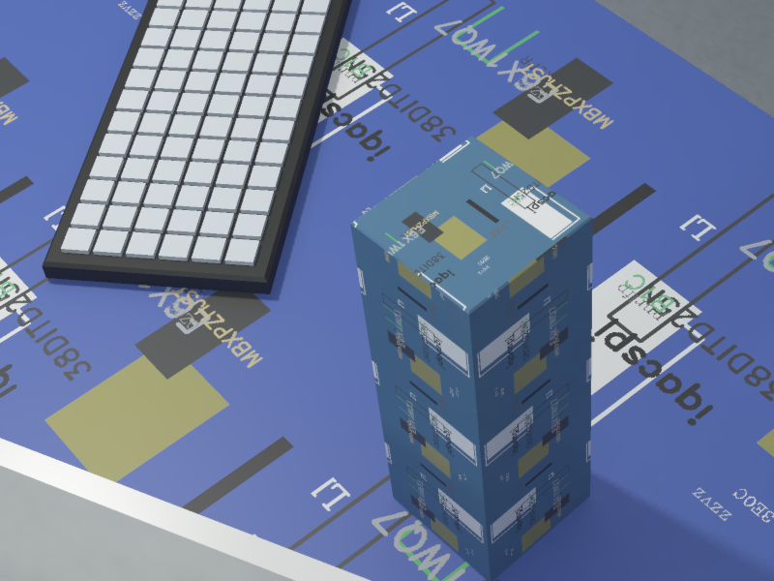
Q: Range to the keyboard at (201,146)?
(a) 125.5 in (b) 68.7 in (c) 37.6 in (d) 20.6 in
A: (c)
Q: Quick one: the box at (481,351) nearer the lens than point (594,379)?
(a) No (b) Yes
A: (b)
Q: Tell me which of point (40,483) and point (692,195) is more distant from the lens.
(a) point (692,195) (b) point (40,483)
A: (a)
